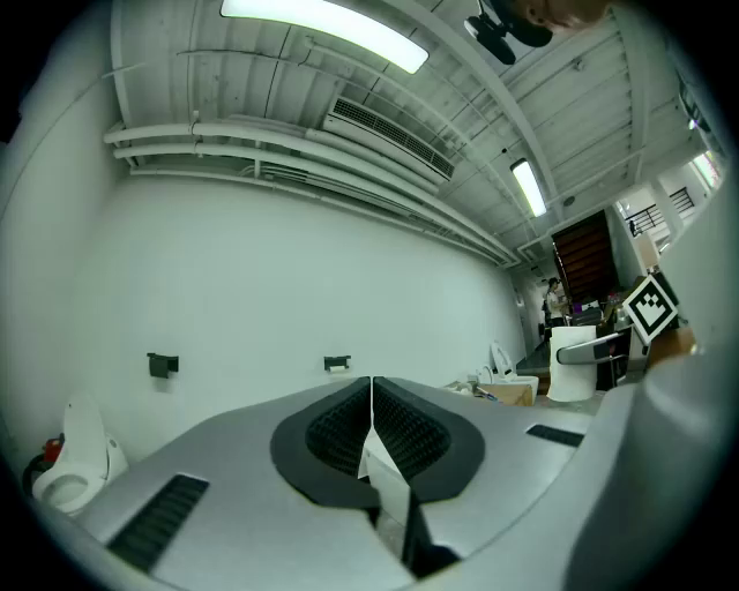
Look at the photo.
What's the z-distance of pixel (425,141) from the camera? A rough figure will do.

1.4 m

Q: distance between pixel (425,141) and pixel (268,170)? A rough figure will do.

1.5 m

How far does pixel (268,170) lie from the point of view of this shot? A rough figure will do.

1.2 m

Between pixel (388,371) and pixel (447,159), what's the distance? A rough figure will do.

2.1 m

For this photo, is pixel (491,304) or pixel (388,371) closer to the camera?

pixel (388,371)

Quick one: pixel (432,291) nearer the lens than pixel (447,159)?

no

